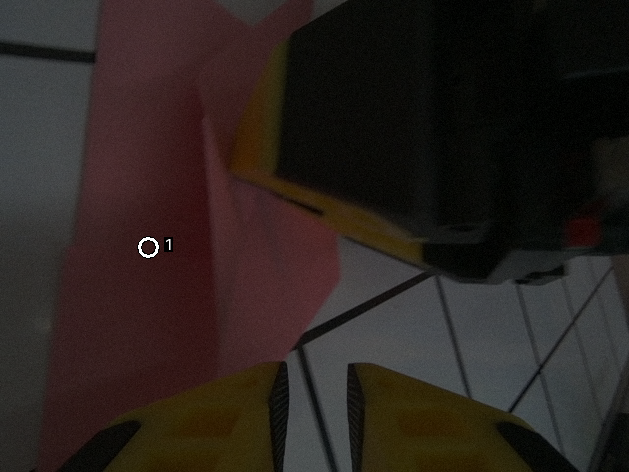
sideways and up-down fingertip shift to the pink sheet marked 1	4.8 centimetres left, 2.1 centimetres up
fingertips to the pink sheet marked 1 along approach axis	2.8 centimetres
